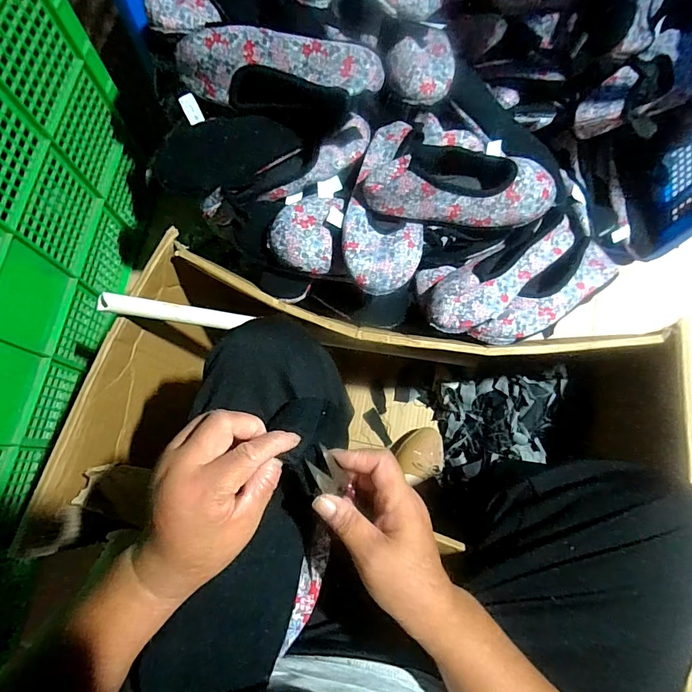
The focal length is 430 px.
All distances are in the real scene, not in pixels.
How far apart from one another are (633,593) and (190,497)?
0.41 metres

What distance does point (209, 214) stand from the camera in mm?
600

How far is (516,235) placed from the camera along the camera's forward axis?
621mm

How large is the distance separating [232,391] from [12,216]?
474 mm

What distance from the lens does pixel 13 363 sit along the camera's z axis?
0.62m

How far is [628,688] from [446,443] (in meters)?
0.43

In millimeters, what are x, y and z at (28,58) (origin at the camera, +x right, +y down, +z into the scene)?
(-438, -396, 588)

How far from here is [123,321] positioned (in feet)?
1.85

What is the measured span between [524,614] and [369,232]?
1.487 ft

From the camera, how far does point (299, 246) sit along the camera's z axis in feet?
1.81

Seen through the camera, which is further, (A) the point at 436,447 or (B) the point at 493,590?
(A) the point at 436,447

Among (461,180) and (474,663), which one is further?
(461,180)

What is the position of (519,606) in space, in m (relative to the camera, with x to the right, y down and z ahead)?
(0.170, 0.256, 0.419)

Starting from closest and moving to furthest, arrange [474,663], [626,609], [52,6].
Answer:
[474,663] → [626,609] → [52,6]

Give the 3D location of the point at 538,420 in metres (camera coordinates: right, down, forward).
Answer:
(0.333, 0.128, 0.738)

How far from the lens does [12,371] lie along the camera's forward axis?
2.040ft

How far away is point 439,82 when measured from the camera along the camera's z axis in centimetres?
56.8

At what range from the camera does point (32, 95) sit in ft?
1.98

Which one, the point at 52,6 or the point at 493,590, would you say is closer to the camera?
the point at 493,590

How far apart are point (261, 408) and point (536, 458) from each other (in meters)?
0.54

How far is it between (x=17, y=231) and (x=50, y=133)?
160mm

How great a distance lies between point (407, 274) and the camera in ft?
1.78

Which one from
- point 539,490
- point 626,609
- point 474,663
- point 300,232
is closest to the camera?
point 474,663
